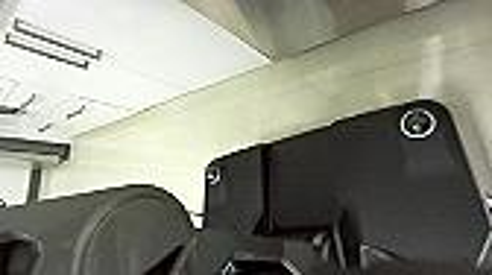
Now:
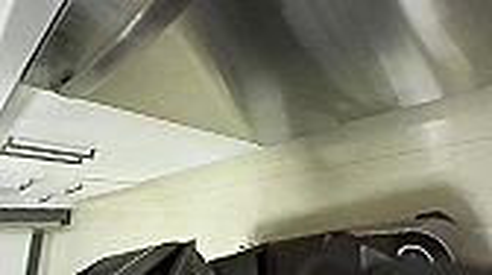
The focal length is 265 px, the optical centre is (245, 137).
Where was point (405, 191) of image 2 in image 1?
[408, 97]
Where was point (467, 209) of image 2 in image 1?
[466, 108]
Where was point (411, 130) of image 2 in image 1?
[422, 38]
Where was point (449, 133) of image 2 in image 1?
[460, 38]
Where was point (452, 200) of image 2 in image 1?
[453, 101]
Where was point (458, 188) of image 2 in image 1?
[461, 90]
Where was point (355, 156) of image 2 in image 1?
[363, 68]
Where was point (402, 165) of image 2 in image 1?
[409, 73]
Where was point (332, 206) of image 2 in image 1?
[334, 117]
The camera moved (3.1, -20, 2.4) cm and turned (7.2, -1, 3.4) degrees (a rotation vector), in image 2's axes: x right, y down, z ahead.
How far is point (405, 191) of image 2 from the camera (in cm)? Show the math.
Same point in image 1: (408, 97)
Lens distortion: small
Without the rotation = (408, 97) rotated by (-7.2, 1, -3.4) degrees = (411, 121)
Parallax in y = 121 − 191 = -70 px
Pixels from centre = 121 − 137 = -16 px
Depth = (focal length × move down − pixels from centre × move ahead) ÷ parallax = (265 × (-20) − (-16) × 2.4) ÷ (-70) = (-5300 − (-38.4)) ÷ (-70) = -5261.6 ÷ (-70) = 75.2 cm
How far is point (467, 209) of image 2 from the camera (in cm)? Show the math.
Same point in image 1: (466, 108)
Lens distortion: small
Without the rotation = (466, 108) rotated by (-7.2, 1, -3.4) degrees = (471, 128)
Parallax in y = 128 − 209 = -81 px
Pixels from centre = 128 − 137 = -9 px
Depth = (focal length × move down − pixels from centre × move ahead) ÷ parallax = (265 × (-20) − (-9) × 2.4) ÷ (-81) = (-5300 − (-21.6)) ÷ (-81) = -5278.4 ÷ (-81) = 65.2 cm
